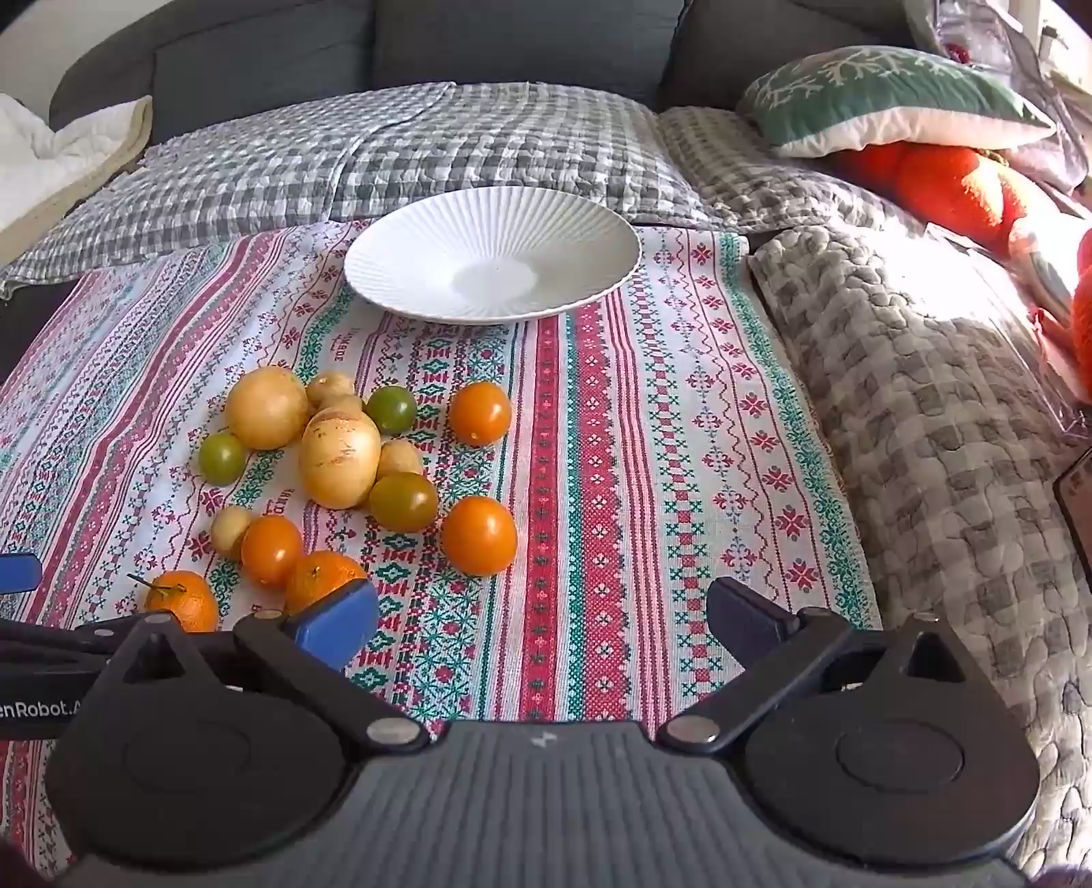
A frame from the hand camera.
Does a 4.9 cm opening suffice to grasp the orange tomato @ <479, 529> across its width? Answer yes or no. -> Yes.
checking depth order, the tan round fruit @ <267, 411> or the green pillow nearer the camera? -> The tan round fruit.
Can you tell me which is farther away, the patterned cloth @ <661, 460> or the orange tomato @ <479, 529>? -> The patterned cloth.
